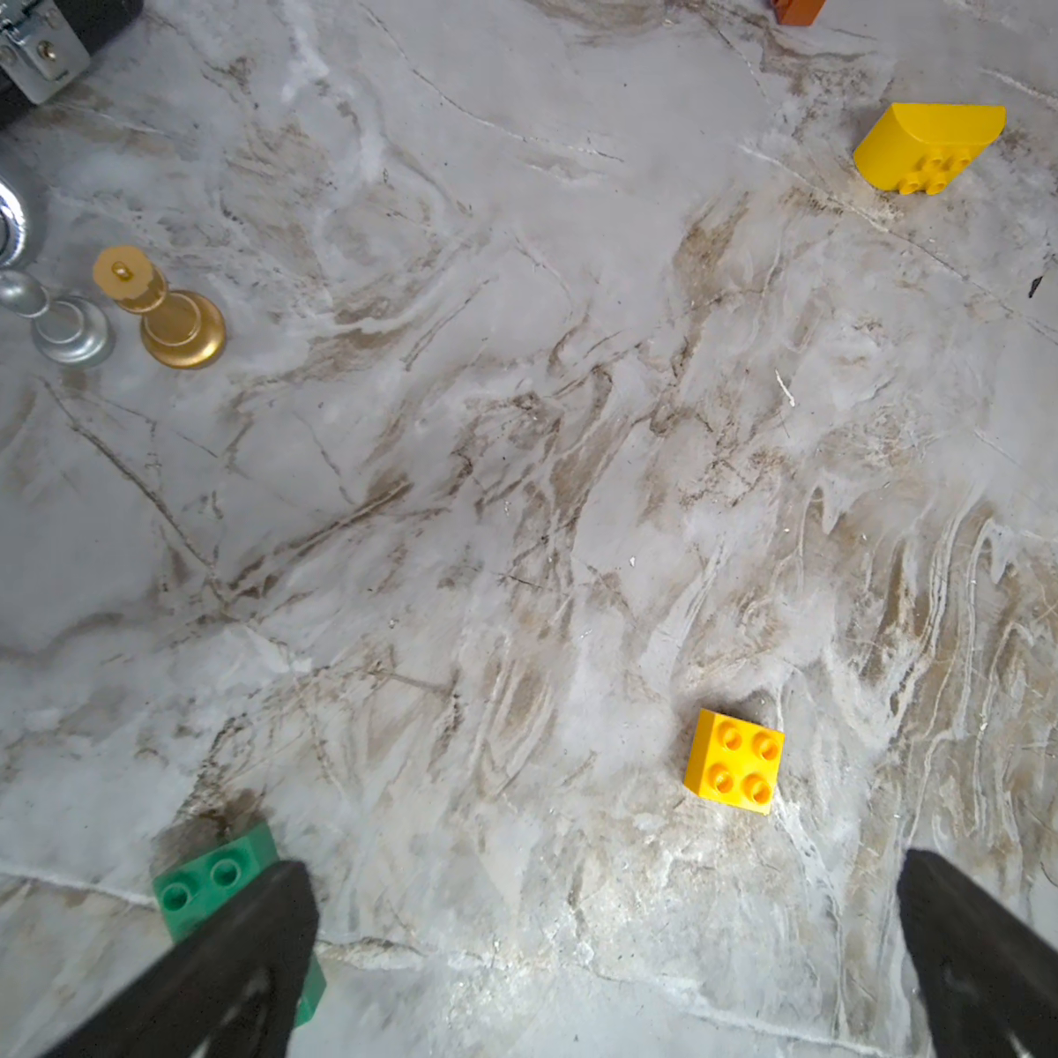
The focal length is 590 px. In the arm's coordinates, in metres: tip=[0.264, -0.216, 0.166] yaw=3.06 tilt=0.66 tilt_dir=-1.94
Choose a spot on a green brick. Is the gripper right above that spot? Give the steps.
Green brick: pixel (208, 875)
Where the gripper would land: (525, 742)
Offset right in the picture ≈ -0.108 m
Offset up in the picture ≈ -0.036 m
Picture right, in the arm's axes = (cos(yaw), sin(yaw)) = (cos(3.06), sin(3.06)) = (-0.997, 0.082)
Picture up, in the arm's axes = (-sin(yaw), cos(yaw)) = (-0.082, -0.997)
Move = offset right × picture right + offset up × picture up = -0.108 × (-0.997, 0.082) + (-0.036) × (-0.082, -0.997) = (0.111, 0.027) m
New position = tip + move = (0.264, -0.216) + (0.111, 0.027) = (0.375, -0.189) m
Length of the move = √(0.111² + 0.027²) = 0.114 m
Lined up (within 0.02 m)? 0.114 ≥ 0.02, so no
